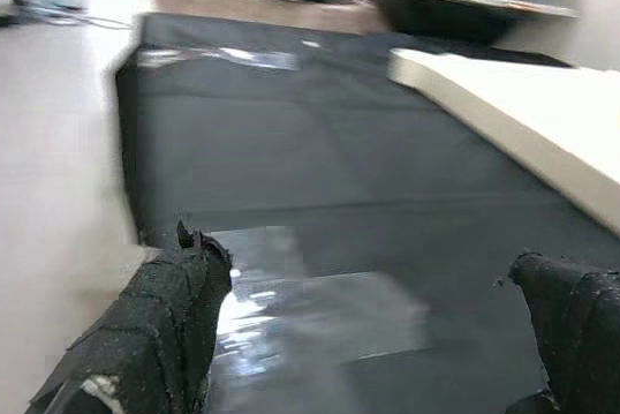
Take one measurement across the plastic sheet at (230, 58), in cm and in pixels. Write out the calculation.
Actual size ≈ 19.2 cm
Endpoints: (138, 57), (297, 59)
Size in the image = √((297 - 138)² + (59 - 57)²) = 159 px
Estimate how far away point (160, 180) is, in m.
0.309
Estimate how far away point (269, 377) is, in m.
0.193
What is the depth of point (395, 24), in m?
0.924
